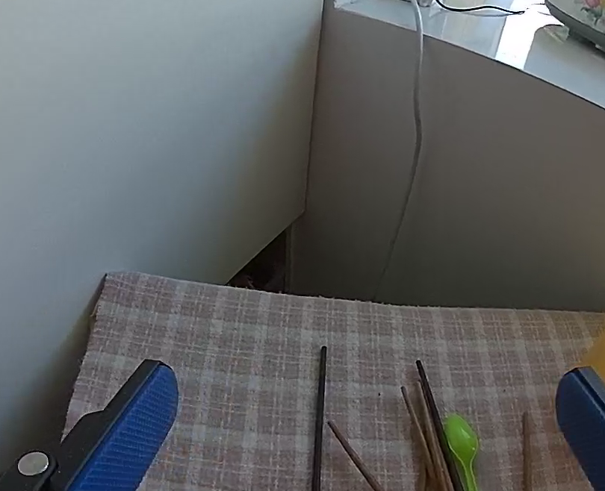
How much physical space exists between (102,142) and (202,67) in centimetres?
11.3

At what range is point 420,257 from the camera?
0.592m

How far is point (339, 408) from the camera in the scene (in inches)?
13.29

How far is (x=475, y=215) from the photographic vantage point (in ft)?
1.669

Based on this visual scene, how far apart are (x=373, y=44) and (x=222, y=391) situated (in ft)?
1.254

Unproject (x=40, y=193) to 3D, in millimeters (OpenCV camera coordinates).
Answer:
(-192, -36, 296)

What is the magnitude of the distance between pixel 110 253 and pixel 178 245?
92mm

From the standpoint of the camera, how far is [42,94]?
0.260m

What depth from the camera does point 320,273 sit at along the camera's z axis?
29.05 inches

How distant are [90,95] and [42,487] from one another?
0.966 ft

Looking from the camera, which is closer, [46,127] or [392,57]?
[46,127]

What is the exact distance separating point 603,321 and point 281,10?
463 mm

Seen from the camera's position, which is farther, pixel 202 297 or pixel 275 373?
pixel 202 297

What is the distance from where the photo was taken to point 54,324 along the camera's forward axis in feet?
1.172

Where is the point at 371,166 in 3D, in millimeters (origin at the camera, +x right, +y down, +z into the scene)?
(85, -99, 563)

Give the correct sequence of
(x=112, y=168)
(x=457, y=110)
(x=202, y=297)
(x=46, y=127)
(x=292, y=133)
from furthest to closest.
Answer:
(x=292, y=133)
(x=457, y=110)
(x=202, y=297)
(x=112, y=168)
(x=46, y=127)

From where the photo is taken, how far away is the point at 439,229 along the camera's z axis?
55.0 centimetres

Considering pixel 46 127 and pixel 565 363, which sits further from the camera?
pixel 565 363

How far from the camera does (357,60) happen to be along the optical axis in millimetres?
493

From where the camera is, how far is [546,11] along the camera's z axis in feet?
2.039

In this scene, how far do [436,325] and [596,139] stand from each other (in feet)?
0.796

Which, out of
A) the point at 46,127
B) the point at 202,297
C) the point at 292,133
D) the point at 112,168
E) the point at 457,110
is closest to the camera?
the point at 46,127

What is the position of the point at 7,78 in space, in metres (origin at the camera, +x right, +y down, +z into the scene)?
(-0.187, -0.100, 0.231)
